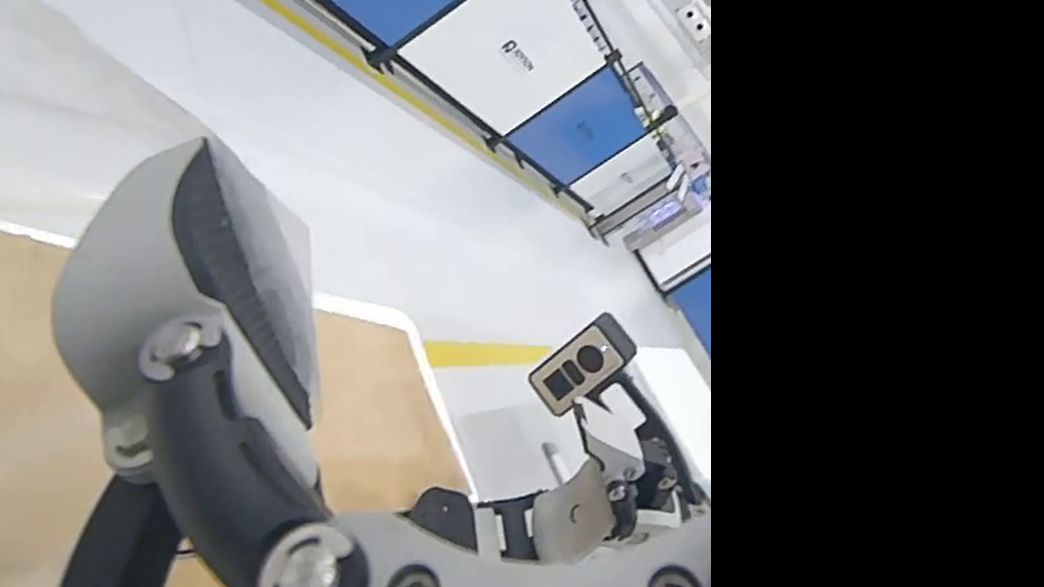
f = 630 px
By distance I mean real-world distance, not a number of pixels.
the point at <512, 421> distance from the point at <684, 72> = 7.2 m
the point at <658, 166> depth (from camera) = 5.9 m
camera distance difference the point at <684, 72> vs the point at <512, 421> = 5.0 m
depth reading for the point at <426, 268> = 2.6 m
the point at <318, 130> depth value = 2.5 m
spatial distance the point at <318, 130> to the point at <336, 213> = 0.4 m
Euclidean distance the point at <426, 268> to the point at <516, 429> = 0.7 m
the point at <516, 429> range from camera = 2.5 m
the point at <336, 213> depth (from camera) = 2.3 m
